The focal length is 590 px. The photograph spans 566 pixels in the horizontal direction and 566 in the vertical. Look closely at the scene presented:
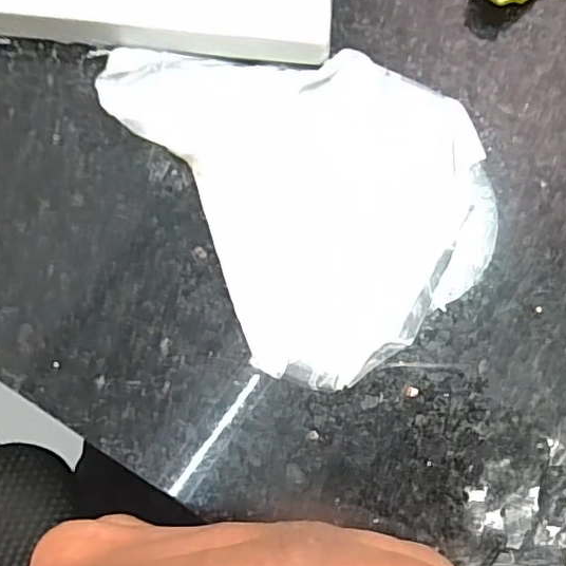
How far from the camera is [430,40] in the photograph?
0.577 feet

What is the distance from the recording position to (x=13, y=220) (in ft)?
0.579

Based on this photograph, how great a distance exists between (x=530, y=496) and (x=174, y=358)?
0.104m

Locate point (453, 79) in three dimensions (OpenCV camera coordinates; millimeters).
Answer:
(49, -56, 173)

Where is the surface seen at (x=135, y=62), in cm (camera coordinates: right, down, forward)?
(-3.6, -5.5, 17.7)

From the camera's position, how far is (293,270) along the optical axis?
166 millimetres

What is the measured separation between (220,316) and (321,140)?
0.183 feet

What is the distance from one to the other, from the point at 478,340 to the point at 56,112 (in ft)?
0.422

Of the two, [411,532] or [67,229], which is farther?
[67,229]

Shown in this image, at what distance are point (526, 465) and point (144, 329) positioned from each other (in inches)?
4.32

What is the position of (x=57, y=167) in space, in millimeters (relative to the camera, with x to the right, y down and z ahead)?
(-57, -28, 178)

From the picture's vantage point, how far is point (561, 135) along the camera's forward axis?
0.543 feet

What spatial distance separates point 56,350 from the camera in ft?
0.552

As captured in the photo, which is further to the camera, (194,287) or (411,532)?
(194,287)

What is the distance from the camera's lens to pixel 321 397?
158 mm

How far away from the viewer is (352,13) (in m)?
0.179

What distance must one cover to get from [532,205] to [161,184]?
0.102m

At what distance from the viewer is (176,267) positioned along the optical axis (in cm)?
16.9

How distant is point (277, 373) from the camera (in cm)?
16.0

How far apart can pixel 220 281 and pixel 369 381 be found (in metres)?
0.048
